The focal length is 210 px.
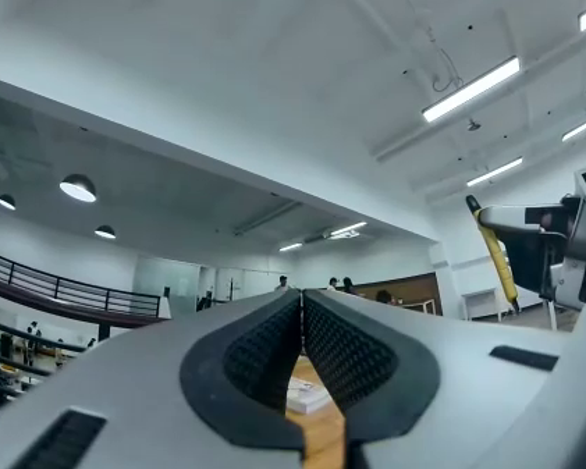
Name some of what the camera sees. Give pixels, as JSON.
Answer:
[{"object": "knife", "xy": [497, 255]}]

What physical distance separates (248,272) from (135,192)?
4101 millimetres

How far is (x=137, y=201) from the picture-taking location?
4554mm

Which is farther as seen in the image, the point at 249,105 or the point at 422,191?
the point at 422,191

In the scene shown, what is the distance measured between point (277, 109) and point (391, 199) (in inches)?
94.70

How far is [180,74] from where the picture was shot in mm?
1366

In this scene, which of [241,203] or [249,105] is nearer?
[249,105]

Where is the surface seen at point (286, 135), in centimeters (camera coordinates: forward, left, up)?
(204.3, 8.1, 103.6)

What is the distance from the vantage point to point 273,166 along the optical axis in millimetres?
1829

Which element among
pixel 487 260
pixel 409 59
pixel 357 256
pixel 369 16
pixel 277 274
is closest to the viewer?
pixel 369 16

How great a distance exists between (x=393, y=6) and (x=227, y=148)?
2230 mm

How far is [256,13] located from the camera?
1443mm

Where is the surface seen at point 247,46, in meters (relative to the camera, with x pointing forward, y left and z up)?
(1.796, 0.568, 2.128)

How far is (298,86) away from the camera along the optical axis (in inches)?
92.91

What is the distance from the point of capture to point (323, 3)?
134.8 centimetres

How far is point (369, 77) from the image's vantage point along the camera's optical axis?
2183mm

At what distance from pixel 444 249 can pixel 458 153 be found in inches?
94.29

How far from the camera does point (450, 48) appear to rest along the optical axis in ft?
5.097
